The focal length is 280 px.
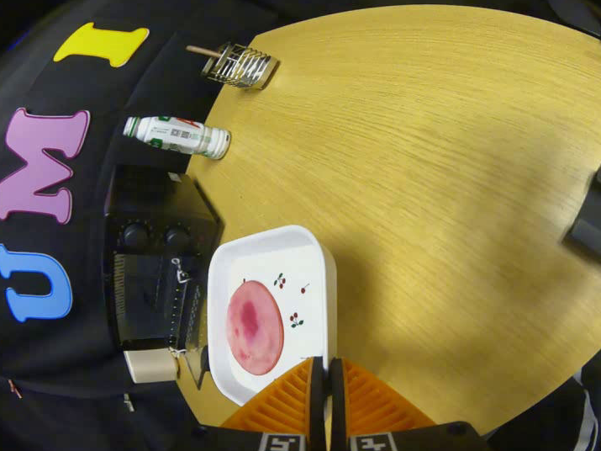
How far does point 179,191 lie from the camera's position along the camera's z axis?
450mm

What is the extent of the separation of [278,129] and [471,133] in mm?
248

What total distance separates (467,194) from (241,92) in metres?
0.46

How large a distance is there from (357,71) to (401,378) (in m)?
0.35

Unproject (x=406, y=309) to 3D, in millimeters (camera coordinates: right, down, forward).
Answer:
(83, 75, 196)

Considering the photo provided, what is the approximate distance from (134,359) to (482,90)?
3.039ft

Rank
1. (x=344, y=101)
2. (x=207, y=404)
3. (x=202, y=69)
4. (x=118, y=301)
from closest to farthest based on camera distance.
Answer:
(x=344, y=101)
(x=118, y=301)
(x=207, y=404)
(x=202, y=69)

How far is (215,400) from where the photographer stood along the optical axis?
0.46 m

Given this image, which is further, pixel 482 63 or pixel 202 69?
pixel 202 69

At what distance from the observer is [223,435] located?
59mm

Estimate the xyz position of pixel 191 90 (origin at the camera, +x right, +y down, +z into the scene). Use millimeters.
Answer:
(-334, -464, 683)

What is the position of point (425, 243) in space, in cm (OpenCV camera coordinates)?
(9.4, 1.4, 19.2)

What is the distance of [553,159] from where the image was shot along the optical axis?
12.2 centimetres

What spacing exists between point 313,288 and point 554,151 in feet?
0.66

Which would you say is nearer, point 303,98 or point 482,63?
point 482,63

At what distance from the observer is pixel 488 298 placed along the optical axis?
0.15m

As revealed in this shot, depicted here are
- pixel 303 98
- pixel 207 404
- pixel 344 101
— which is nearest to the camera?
pixel 344 101

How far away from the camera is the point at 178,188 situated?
45.8 centimetres

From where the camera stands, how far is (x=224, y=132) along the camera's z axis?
1.494 feet

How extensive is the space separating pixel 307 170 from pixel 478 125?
0.603ft

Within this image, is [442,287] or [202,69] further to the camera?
[202,69]

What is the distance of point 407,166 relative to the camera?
0.688 feet

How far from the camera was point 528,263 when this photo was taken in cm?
13.2
